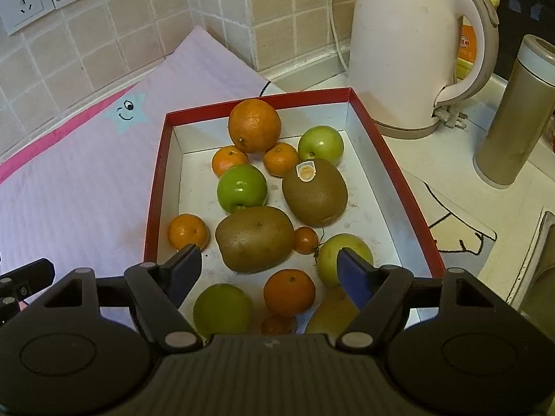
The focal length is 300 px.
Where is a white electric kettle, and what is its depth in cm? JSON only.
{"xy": [413, 1], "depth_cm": 26.0}
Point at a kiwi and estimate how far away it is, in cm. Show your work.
Position in the image: (317, 201)
Endpoints: (289, 207), (343, 180)
Apparent size = √((343 - 289)² + (207 - 180)²) = 60 px
Real size ≈ 5.5 cm
Depth = focal length × real size / apparent size = 300 × 5.5 / 60 = 27.5 cm
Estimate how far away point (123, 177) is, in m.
0.355
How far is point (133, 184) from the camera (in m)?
0.346
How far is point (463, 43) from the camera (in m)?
0.370
